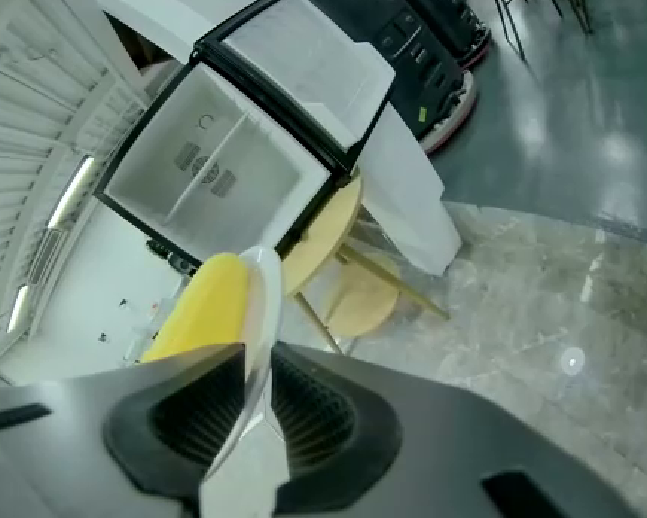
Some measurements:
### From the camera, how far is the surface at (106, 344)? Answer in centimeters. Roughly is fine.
322 centimeters

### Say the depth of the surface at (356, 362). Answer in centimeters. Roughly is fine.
9 centimeters

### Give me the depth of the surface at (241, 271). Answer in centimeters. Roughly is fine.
14 centimeters

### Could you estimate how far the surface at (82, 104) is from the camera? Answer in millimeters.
1289 millimeters

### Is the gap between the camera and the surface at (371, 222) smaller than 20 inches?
No

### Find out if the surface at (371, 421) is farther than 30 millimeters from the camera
Yes

